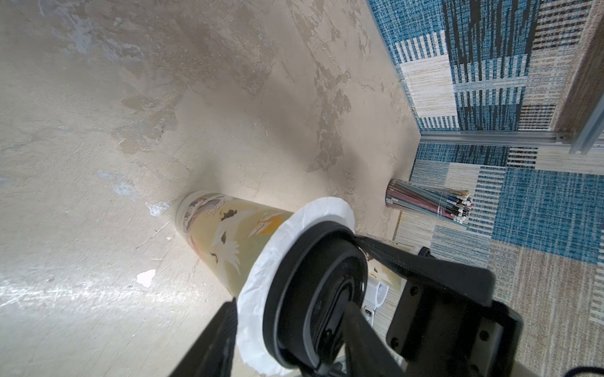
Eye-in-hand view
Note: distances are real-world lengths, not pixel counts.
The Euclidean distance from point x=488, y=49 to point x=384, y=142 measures 27 cm.
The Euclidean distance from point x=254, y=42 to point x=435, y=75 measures 53 cm.
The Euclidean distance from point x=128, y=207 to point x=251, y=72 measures 20 cm.
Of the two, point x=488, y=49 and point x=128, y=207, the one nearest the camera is point x=128, y=207.
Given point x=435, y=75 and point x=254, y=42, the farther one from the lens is point x=435, y=75.
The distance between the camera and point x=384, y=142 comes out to 60 cm.
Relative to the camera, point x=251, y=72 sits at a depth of 28 cm.
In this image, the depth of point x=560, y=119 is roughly 62 cm.
